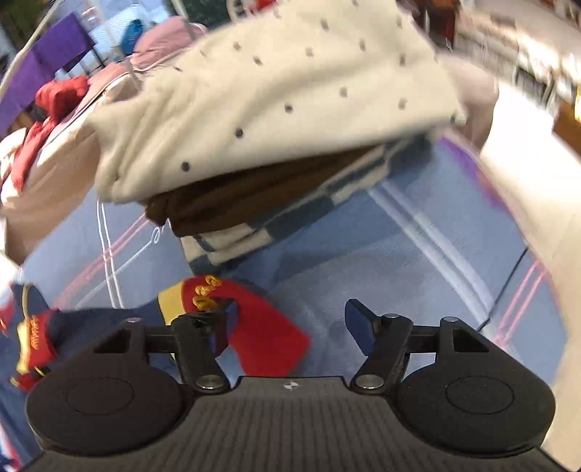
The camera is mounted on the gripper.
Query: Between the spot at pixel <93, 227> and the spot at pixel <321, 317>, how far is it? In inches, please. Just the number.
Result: 14.8
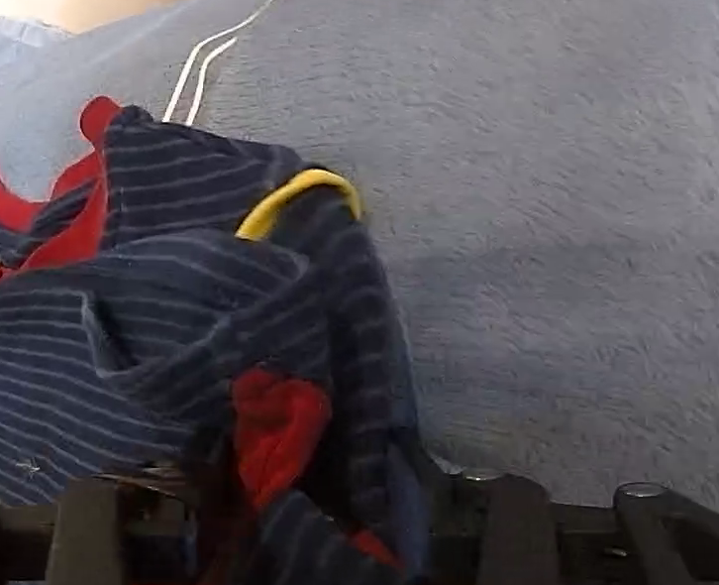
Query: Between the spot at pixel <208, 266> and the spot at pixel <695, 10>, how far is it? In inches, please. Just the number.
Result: 4.6
